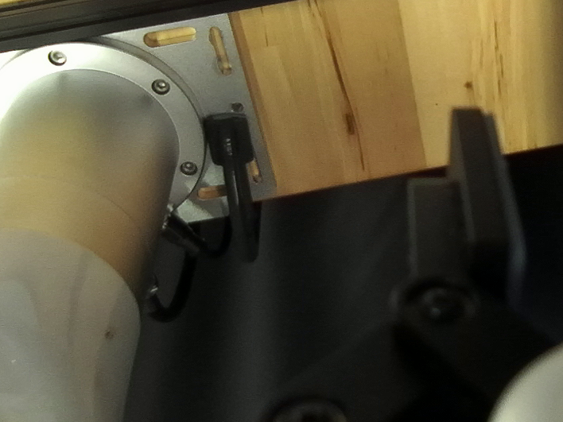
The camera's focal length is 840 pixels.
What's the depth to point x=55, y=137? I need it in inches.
The depth is 16.0 in.
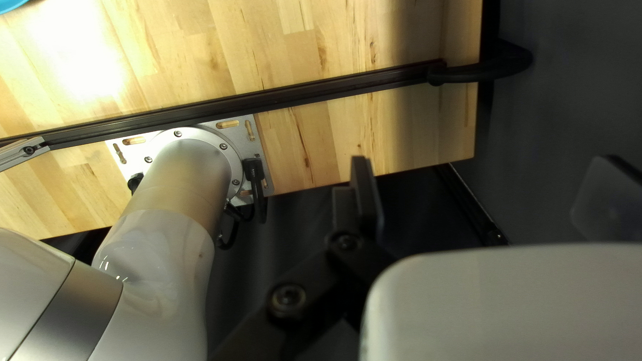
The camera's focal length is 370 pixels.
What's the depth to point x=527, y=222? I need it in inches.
The depth is 22.0 in.
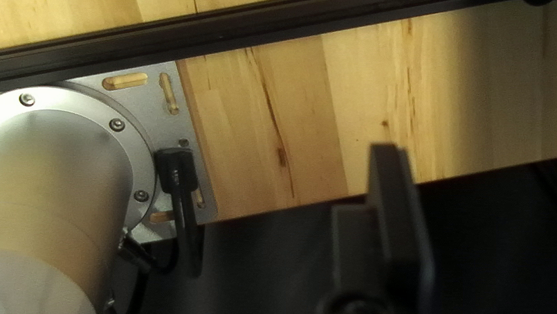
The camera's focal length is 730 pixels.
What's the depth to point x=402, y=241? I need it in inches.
The depth is 4.4 in.
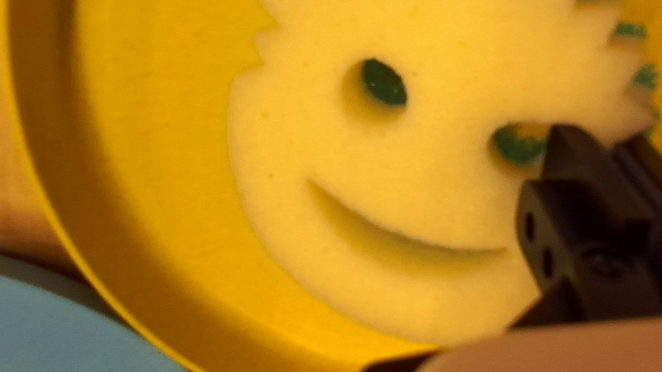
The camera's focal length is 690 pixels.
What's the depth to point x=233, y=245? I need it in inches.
The depth is 9.1 in.
